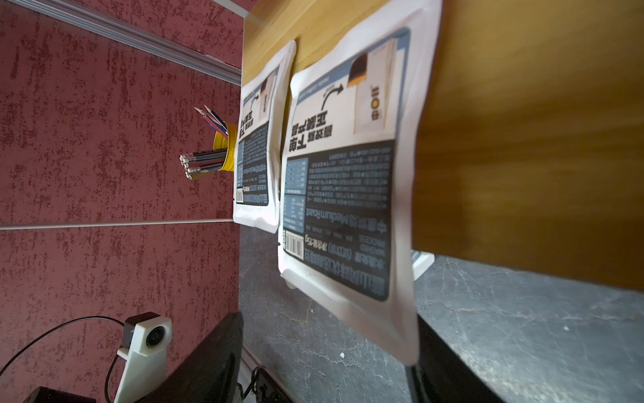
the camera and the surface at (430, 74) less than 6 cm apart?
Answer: No
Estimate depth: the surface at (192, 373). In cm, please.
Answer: 6.4 cm
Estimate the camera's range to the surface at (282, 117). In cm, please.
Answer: 15.0 cm
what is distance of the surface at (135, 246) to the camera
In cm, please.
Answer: 55.5 cm
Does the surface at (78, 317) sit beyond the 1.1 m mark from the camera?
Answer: No
